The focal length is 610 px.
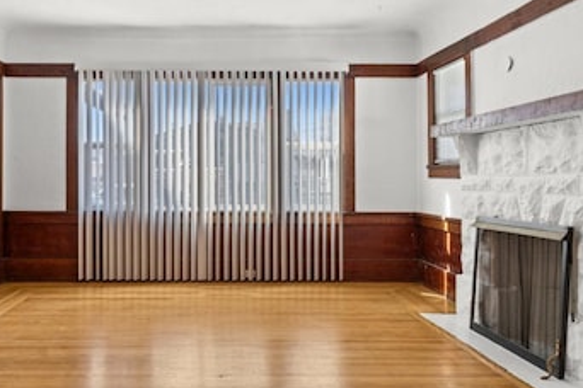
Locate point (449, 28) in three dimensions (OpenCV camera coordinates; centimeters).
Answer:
(141, -151, 578)

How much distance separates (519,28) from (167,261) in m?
3.92

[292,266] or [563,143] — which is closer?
[563,143]

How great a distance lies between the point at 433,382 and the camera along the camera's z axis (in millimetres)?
3399

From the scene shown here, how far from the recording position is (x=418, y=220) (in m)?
6.65

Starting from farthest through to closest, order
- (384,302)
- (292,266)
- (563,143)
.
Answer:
(292,266) → (384,302) → (563,143)

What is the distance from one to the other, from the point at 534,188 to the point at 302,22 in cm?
314

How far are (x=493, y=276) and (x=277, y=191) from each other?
106 inches

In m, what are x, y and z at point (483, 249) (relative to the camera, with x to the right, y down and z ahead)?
(1.33, 0.39, 4.52)

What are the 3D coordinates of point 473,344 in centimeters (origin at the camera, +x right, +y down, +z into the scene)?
(115, 96, 412)

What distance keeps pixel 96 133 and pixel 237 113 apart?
151cm

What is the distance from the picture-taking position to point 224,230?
6462mm

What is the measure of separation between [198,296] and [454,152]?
271 cm

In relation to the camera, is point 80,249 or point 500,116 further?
point 80,249

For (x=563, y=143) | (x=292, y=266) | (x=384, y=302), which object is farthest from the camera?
(x=292, y=266)

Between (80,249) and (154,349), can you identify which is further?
(80,249)

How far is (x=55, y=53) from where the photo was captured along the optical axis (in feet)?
20.6

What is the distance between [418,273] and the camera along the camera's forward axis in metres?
6.67

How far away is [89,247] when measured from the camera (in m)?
6.31

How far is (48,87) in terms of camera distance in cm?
629

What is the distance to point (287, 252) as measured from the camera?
6.55 metres

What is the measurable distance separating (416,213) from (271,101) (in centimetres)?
194

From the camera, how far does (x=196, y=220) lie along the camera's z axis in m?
6.41
